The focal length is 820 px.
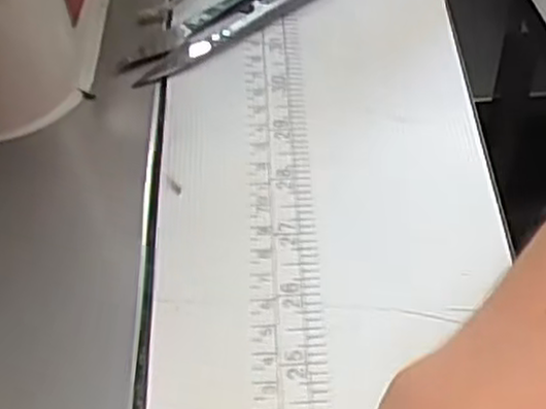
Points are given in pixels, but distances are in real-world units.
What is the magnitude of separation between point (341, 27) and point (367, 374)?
168mm

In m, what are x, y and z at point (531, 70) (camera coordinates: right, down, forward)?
(0.316, -0.165, 0.990)

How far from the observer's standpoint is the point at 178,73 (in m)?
0.331

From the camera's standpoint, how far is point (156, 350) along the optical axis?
251 mm

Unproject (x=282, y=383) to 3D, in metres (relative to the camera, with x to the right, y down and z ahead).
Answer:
(0.003, 0.054, 0.242)

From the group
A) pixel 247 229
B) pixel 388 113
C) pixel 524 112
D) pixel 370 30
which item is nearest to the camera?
pixel 247 229

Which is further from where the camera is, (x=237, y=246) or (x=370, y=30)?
(x=370, y=30)

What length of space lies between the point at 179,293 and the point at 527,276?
11.0cm

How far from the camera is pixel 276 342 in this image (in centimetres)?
25.2

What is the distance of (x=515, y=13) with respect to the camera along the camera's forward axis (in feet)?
3.465

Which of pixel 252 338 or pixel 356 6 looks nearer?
pixel 252 338

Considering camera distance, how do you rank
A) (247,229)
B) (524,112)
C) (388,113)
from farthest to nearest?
(524,112)
(388,113)
(247,229)

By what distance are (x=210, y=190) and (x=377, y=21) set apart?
0.124 meters

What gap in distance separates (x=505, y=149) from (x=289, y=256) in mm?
816

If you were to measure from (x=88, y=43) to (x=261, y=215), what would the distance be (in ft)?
0.356

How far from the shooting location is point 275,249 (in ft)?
0.904

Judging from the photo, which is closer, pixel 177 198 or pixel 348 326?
pixel 348 326

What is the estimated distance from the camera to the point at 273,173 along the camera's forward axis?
11.75 inches

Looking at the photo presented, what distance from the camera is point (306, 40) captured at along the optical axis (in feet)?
1.136

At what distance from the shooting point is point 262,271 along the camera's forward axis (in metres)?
0.270

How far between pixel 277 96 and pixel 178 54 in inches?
1.82

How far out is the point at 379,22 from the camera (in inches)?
14.28

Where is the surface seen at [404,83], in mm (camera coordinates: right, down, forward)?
(54, -49, 335)
